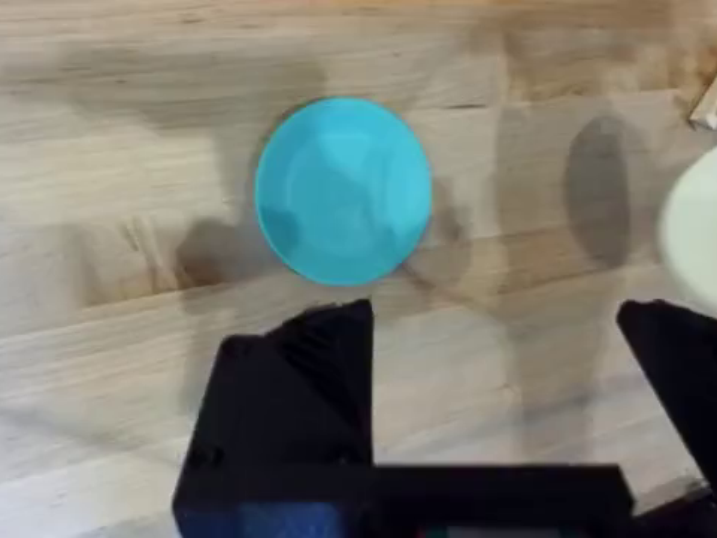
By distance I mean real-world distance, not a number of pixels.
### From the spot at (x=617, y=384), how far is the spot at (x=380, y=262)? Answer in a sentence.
The spot at (x=380, y=262) lies at a distance from the spot at (x=617, y=384) of about 252 millimetres.

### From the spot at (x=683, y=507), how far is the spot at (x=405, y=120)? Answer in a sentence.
The spot at (x=405, y=120) lies at a distance from the spot at (x=683, y=507) of about 457 millimetres.

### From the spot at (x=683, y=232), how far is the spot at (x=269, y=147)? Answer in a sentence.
The spot at (x=269, y=147) lies at a distance from the spot at (x=683, y=232) of about 240 millimetres.

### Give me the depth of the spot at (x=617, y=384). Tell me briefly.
The depth of the spot at (x=617, y=384) is 456 millimetres.

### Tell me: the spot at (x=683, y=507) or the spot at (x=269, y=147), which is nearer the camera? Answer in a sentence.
From the camera's viewpoint, the closer of the spot at (x=683, y=507) and the spot at (x=269, y=147) is the spot at (x=269, y=147).

